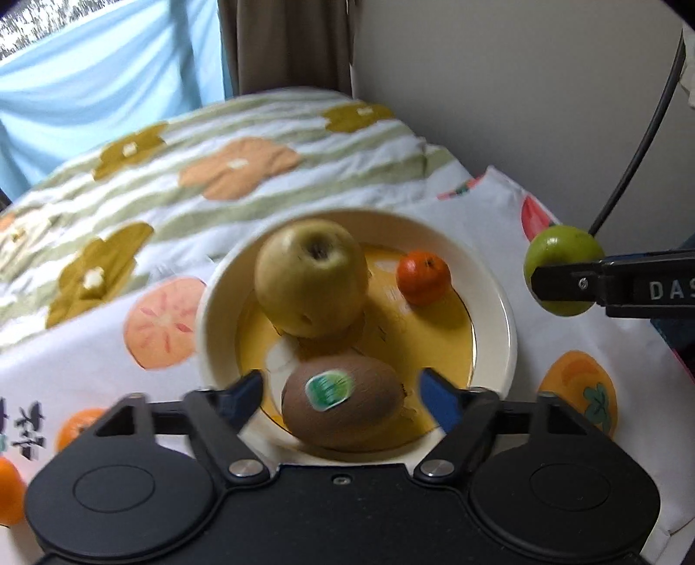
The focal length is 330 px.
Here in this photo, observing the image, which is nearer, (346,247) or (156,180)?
(346,247)

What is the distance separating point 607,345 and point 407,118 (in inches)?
41.53

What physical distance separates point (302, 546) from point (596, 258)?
18.4 centimetres

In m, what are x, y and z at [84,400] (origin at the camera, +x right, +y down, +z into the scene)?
(-0.196, 0.076, 0.181)

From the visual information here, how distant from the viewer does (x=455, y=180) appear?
60.4 cm

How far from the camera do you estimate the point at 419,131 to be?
0.979 metres

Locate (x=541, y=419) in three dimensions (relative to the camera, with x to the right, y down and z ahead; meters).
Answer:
(0.058, 0.034, 0.077)

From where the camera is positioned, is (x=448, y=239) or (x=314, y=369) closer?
(x=314, y=369)

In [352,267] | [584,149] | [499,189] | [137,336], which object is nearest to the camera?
[352,267]

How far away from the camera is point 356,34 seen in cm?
96.3

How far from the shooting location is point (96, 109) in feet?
2.877

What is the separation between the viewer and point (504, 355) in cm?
17.6

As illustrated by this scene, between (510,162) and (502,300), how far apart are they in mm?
730

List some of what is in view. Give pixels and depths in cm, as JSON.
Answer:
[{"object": "kiwi", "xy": [341, 401], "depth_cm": 14.9}, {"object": "bowl", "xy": [499, 313], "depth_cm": 19.5}, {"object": "fruit-printed cloth", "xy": [513, 204], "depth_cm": 29.0}, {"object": "yellow apple", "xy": [311, 278], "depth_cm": 17.4}, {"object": "small mandarin", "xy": [423, 277], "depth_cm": 21.1}]

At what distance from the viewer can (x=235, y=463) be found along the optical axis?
6.3 centimetres

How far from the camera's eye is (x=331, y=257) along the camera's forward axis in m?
0.179

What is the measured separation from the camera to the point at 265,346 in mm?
208

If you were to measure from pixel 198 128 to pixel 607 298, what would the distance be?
1.046m
